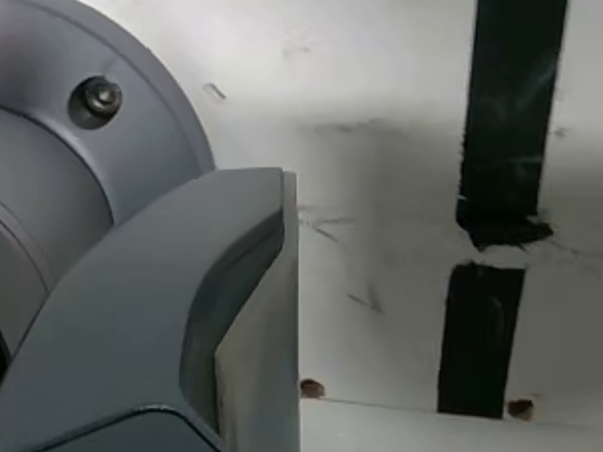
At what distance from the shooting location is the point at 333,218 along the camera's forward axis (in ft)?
0.675

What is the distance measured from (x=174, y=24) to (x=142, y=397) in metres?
0.129

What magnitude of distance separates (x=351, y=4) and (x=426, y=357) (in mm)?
102

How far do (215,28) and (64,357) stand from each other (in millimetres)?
121

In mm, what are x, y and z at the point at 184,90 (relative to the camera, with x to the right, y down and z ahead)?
(-29, -33, 194)

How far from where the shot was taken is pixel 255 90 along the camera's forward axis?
191 millimetres

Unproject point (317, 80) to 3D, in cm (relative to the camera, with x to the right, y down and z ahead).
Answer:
(0.4, -3.4, 18.7)

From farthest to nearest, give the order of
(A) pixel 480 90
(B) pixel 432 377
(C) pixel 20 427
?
(B) pixel 432 377, (A) pixel 480 90, (C) pixel 20 427

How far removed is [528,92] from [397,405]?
10.3cm

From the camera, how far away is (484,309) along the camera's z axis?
21.3cm

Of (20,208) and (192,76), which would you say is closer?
(20,208)

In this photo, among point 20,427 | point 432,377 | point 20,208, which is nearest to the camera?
point 20,427

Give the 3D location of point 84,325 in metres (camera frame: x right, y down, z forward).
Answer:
(-0.024, 0.011, 0.084)

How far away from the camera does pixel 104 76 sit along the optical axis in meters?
0.182

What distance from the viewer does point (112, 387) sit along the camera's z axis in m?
0.076

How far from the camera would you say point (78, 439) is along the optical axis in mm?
71

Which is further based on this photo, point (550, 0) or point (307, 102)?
point (307, 102)

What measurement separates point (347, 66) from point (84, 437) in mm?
130

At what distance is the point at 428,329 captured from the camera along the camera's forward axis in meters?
0.219

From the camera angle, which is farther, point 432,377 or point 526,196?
point 432,377

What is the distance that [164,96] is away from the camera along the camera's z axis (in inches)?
7.29

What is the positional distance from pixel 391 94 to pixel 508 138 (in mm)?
30

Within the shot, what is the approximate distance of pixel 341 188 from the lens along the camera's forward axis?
20.1 cm
